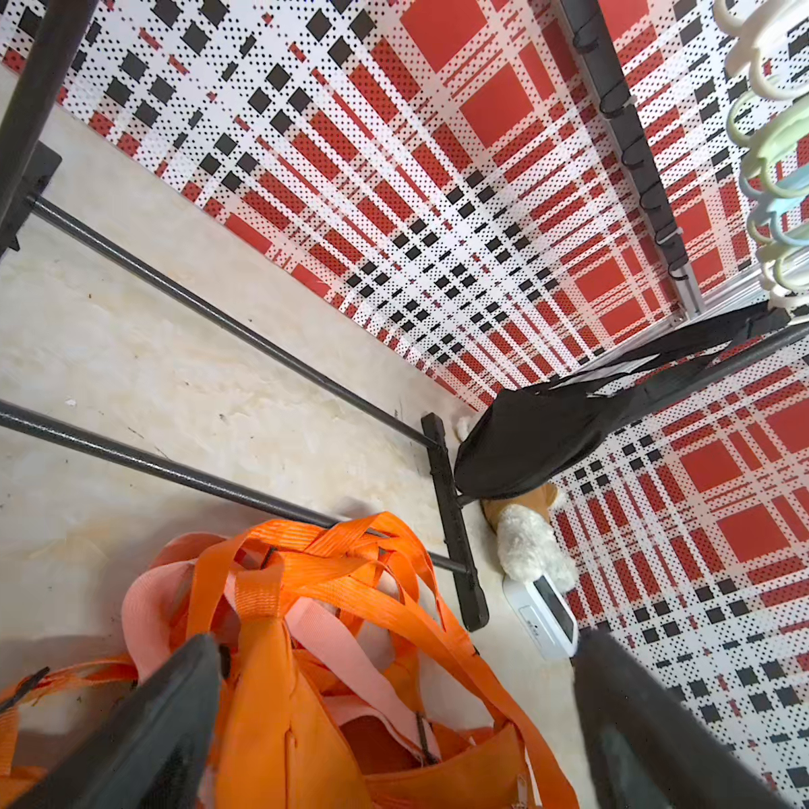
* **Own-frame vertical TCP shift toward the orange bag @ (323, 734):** down
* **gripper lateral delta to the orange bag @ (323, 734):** 39 mm left
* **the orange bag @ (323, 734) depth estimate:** 247 mm
